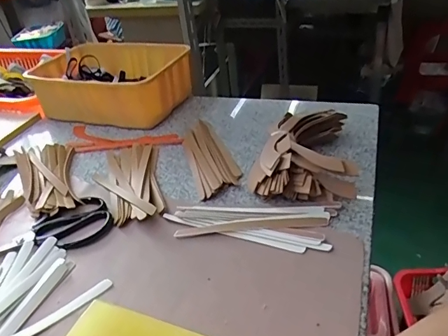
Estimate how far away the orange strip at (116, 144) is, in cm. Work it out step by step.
Opposite edges: (70, 142), (182, 142)
True size ≈ 21.4 cm
Apparent size = 182 − 70 = 112 px
Focal length ≈ 420 px
Distance = focal length × true size ÷ apparent size = 420 × 21.4 ÷ 112 = 80.2 cm
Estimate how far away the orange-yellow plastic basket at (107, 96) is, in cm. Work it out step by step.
Opposite edges: (23, 77), (191, 77)
True size ≈ 36.5 cm
Apparent size = 191 − 23 = 168 px
Distance = focal length × true size ÷ apparent size = 420 × 36.5 ÷ 168 = 91.2 cm
